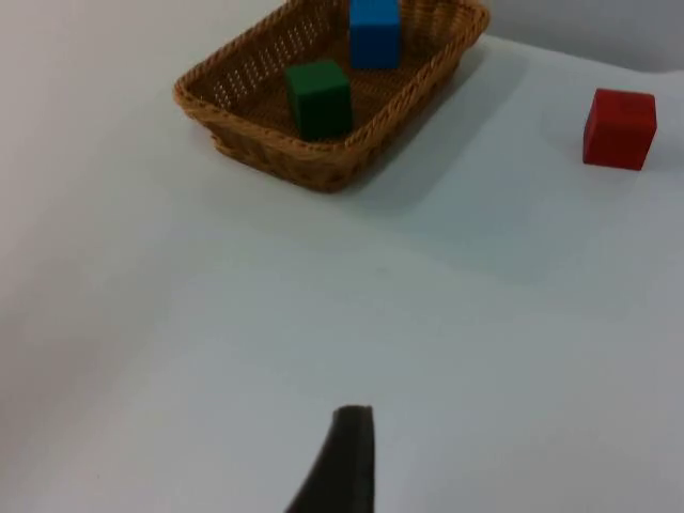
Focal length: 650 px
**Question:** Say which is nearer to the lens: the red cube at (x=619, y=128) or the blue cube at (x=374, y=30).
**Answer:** Looking at the red cube at (x=619, y=128) and the blue cube at (x=374, y=30), the camera sits closer to the red cube.

